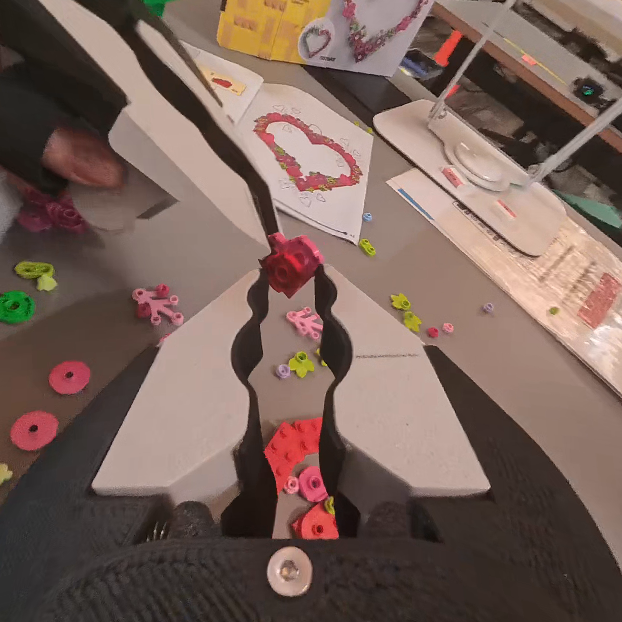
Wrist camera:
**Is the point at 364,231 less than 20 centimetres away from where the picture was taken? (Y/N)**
N

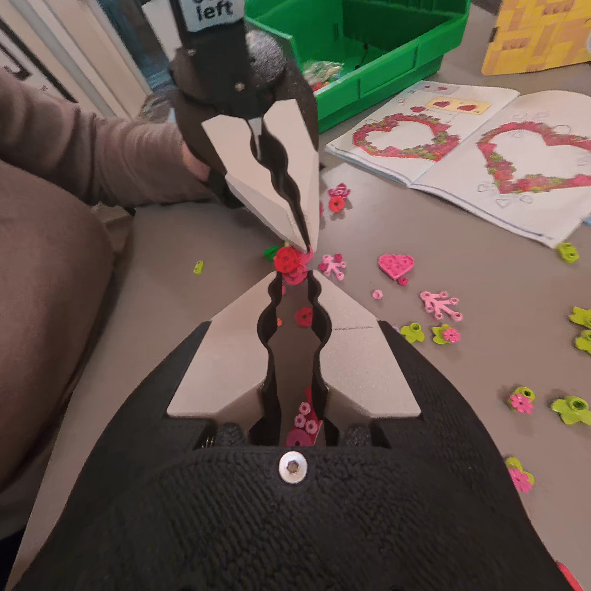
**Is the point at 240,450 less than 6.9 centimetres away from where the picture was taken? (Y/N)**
Y

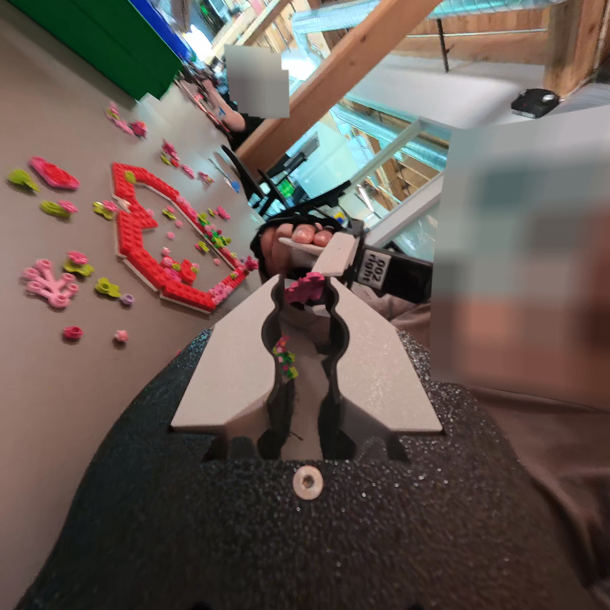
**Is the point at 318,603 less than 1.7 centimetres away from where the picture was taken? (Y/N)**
N

